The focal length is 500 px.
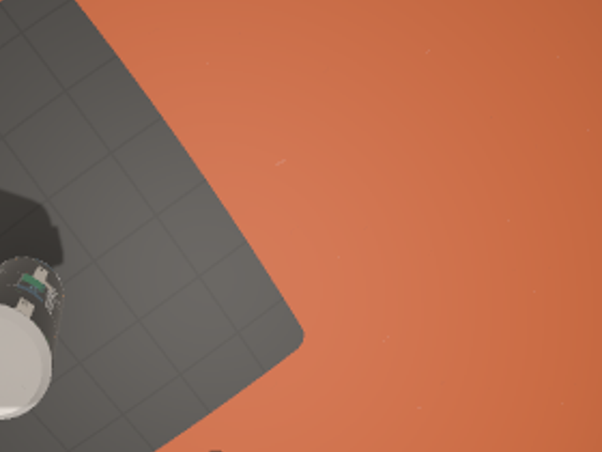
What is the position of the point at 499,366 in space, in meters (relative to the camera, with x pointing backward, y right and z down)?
(-0.470, 0.207, 0.131)

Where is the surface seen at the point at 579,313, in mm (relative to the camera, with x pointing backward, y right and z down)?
(-520, 328, 86)

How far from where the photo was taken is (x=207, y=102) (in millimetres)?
327

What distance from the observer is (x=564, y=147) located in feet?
1.580

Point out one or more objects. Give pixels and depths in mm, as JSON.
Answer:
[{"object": "can", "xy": [1, 341], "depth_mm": 166}]

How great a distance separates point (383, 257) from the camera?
0.395 meters

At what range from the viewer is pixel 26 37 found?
0.273 metres

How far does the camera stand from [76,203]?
29.6cm

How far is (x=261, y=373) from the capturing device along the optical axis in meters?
0.360

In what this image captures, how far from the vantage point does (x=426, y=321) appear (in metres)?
0.421

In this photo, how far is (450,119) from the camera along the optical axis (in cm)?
41.2
